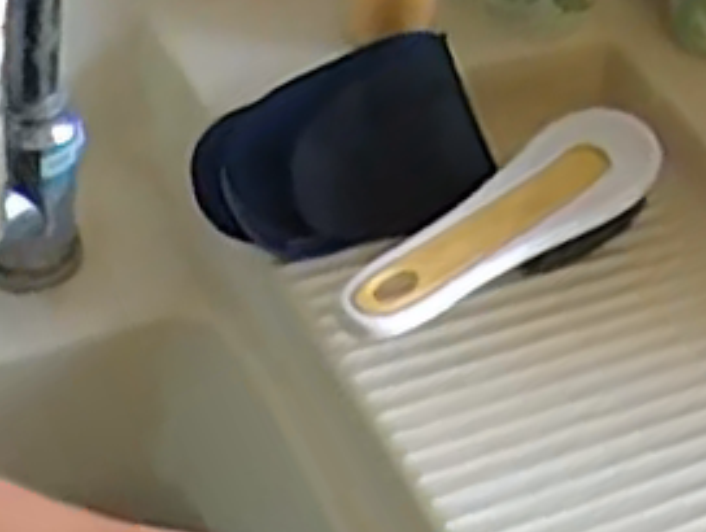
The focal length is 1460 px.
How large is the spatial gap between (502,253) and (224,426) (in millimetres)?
150

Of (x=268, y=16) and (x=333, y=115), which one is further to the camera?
(x=268, y=16)

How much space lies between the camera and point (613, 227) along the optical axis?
66.5 centimetres

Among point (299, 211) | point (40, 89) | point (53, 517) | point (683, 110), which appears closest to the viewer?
point (53, 517)

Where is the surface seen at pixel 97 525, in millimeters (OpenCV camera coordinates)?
(-56, 57, 317)

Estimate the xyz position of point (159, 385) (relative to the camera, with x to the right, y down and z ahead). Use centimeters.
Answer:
(-9.1, 5.6, 68.4)

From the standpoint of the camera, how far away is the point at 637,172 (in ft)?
2.178

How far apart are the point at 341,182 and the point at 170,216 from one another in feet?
0.302

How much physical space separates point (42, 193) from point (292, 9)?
0.538 feet

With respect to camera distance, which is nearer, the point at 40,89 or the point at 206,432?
the point at 40,89

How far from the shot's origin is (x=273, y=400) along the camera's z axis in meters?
0.626

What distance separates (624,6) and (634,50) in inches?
1.01

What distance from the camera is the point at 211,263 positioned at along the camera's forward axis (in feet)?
2.129

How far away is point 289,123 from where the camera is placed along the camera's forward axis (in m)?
0.617

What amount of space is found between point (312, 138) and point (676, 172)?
7.12 inches

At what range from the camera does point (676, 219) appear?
684mm

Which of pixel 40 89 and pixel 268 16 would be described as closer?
pixel 40 89

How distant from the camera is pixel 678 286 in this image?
0.655 meters

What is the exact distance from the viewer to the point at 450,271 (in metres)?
0.590

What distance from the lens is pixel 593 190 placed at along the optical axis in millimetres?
655

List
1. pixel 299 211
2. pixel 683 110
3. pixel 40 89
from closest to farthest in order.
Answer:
pixel 40 89 → pixel 299 211 → pixel 683 110

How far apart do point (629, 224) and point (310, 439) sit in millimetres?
179

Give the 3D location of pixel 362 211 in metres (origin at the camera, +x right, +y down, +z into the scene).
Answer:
(0.004, -0.023, 0.627)
